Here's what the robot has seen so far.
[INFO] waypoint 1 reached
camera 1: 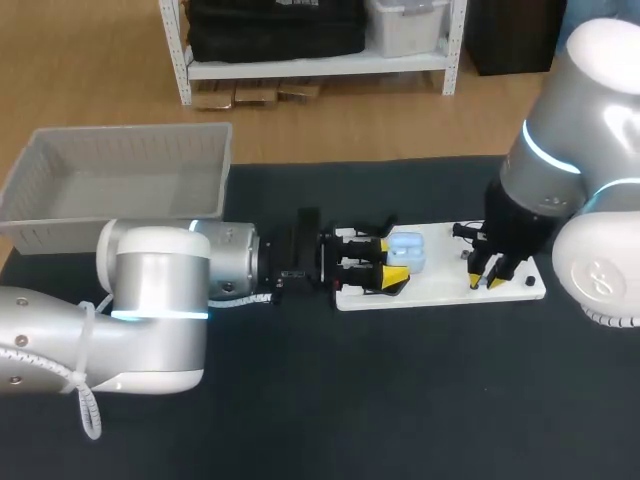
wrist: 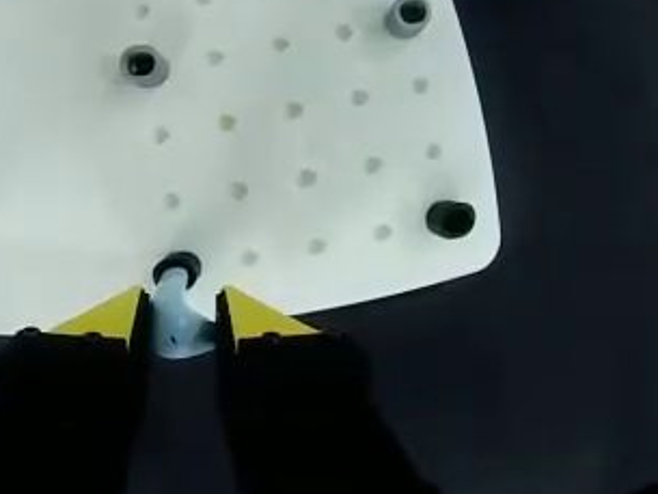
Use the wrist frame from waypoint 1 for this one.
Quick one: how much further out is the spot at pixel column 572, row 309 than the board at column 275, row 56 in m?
about 0.034 m

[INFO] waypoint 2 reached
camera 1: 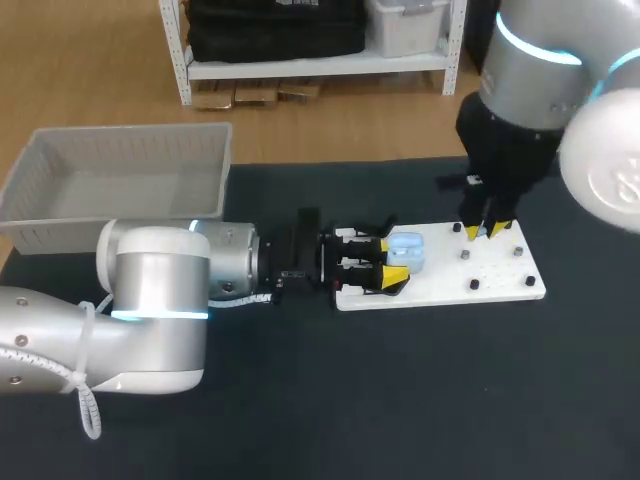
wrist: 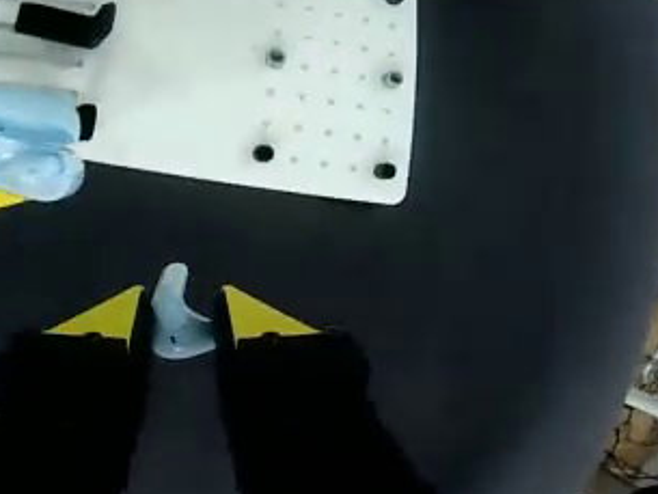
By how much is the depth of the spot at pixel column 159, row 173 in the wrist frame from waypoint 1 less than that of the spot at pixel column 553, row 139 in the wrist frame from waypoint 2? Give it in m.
0.218 m

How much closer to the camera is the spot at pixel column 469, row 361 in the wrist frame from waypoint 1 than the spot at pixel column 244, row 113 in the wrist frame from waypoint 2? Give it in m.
0.112 m

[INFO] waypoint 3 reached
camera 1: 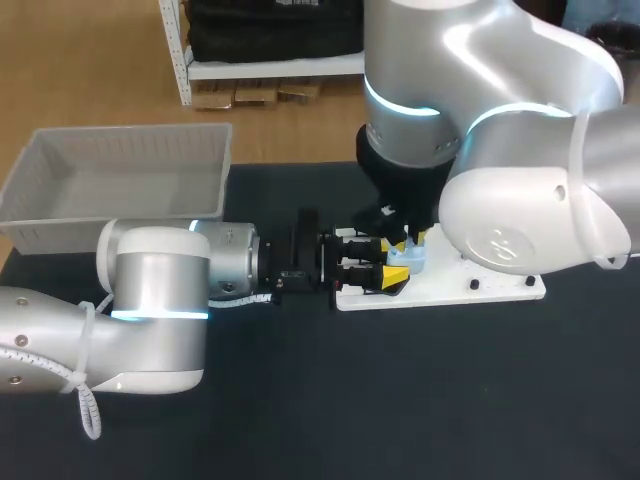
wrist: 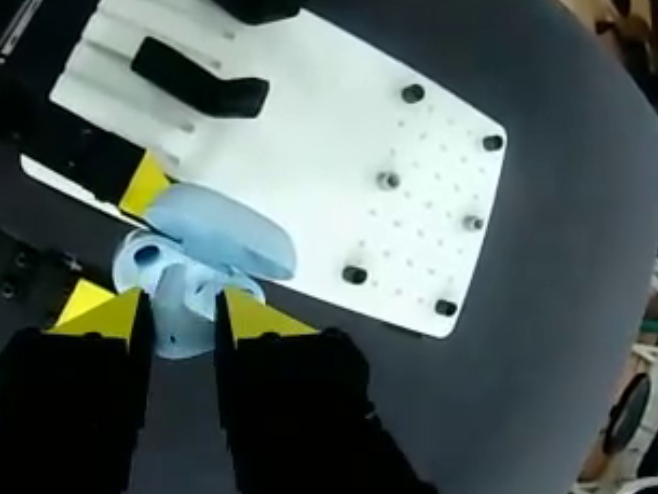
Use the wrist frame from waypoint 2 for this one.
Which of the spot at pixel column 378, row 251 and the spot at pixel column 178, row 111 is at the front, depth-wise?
the spot at pixel column 178, row 111

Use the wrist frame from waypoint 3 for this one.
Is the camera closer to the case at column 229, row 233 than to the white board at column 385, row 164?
yep

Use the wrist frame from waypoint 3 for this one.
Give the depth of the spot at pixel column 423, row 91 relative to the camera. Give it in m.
about 0.281 m

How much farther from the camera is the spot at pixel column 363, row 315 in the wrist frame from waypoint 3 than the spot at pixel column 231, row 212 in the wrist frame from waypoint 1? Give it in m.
0.163 m

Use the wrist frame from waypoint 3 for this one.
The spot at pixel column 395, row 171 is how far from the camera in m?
about 0.289 m

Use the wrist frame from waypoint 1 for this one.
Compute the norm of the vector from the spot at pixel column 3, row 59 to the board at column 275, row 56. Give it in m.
about 0.092 m

